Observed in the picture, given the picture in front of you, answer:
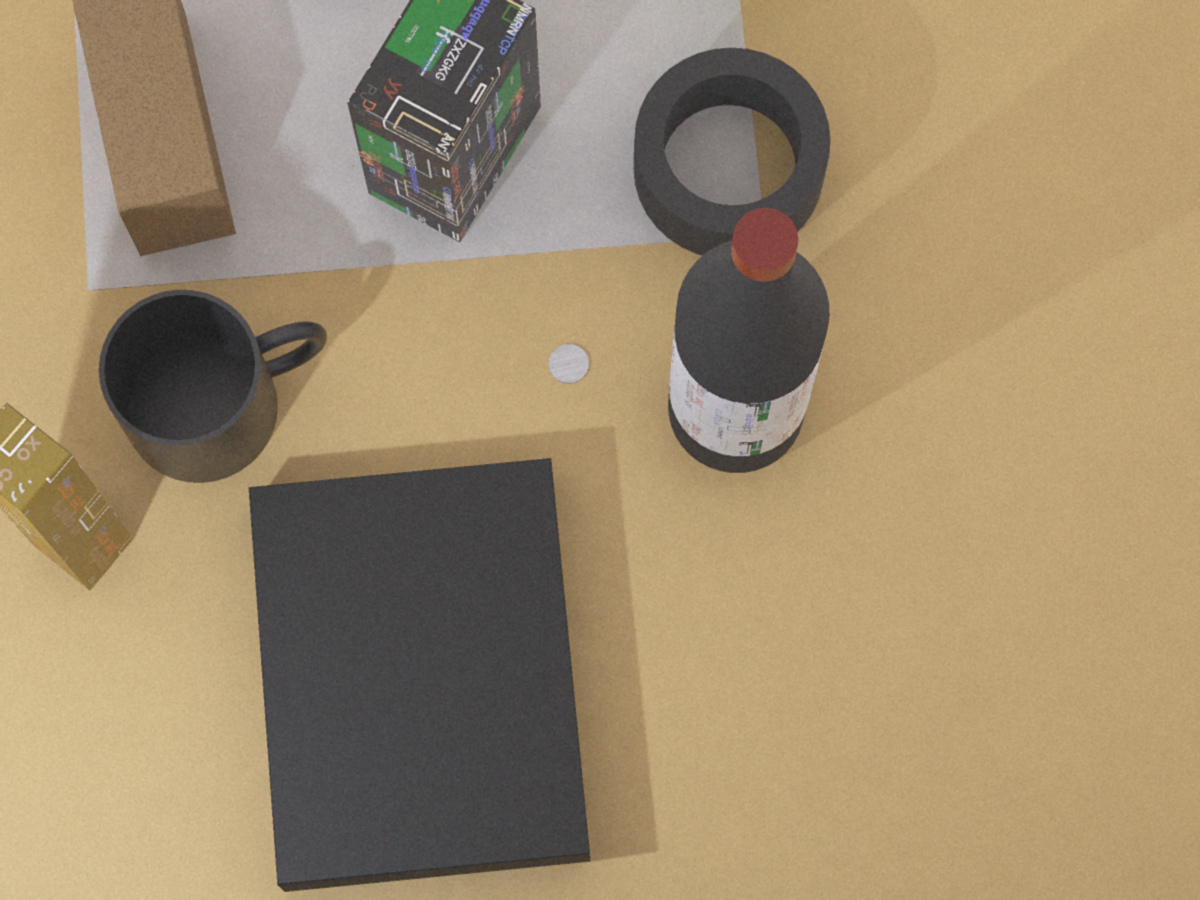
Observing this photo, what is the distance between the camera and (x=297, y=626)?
1577mm

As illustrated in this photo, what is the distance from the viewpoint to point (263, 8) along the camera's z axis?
1.702 meters

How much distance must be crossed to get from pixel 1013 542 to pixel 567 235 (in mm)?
302

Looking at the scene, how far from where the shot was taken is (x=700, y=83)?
5.388 ft

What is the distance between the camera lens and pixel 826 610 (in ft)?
5.311

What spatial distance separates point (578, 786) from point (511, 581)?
11.5 centimetres

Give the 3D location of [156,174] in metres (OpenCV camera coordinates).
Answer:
(-0.238, -0.148, 1.593)

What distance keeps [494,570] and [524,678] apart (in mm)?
61

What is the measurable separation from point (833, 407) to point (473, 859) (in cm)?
32.3

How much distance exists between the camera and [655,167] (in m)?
1.628

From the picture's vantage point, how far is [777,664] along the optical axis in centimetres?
161.1

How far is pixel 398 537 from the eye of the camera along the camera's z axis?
158.8cm

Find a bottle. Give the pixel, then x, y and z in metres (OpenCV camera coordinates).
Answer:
(746, 346), at (0.071, -0.050, 1.433)

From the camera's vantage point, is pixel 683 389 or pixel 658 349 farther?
pixel 658 349

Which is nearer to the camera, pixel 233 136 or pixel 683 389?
pixel 683 389

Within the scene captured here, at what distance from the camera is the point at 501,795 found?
1555mm

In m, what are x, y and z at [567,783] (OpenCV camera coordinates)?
(-0.017, 0.175, 1.557)
